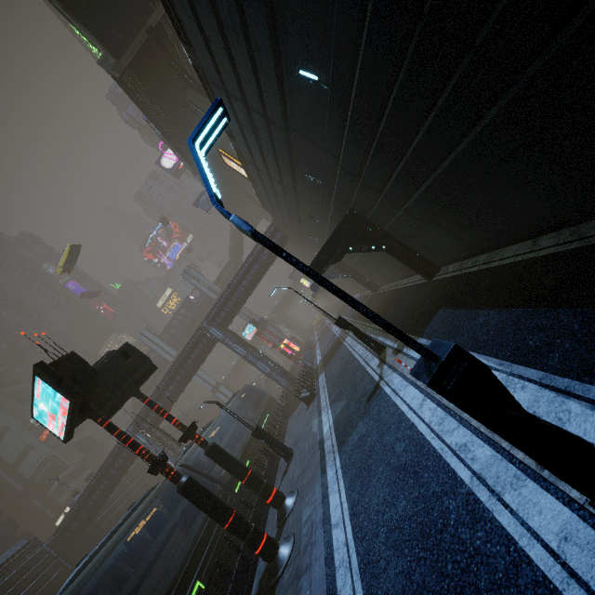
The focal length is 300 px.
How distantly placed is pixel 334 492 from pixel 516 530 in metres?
6.18

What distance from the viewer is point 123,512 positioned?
37.0 m

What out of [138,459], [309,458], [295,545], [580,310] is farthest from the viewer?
[138,459]

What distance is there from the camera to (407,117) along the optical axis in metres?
6.77

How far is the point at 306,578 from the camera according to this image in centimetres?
736

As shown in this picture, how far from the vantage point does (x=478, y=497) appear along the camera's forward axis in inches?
178

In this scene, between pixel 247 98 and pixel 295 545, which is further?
pixel 247 98

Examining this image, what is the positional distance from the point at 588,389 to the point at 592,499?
2.21 metres

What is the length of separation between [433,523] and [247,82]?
1238cm

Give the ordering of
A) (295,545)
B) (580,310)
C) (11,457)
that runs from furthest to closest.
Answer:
(11,457)
(295,545)
(580,310)

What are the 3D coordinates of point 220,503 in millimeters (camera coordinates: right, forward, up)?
(-2429, 9422, -6522)

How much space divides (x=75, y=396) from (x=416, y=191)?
1215 cm

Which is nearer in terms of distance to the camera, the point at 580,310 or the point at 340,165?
the point at 580,310

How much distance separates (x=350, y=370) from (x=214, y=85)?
47.8 ft

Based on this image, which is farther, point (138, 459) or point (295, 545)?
point (138, 459)

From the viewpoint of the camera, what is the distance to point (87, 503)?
103 ft

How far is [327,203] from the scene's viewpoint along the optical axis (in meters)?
15.8

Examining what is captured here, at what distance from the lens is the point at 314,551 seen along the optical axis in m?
7.81

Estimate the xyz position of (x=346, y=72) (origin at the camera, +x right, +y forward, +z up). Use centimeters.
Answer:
(115, 703, 531)

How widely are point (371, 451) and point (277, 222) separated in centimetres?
2377

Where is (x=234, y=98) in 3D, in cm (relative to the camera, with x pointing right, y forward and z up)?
(-238, 1128, 756)

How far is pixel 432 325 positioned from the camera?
10.2m

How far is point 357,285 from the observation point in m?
34.1
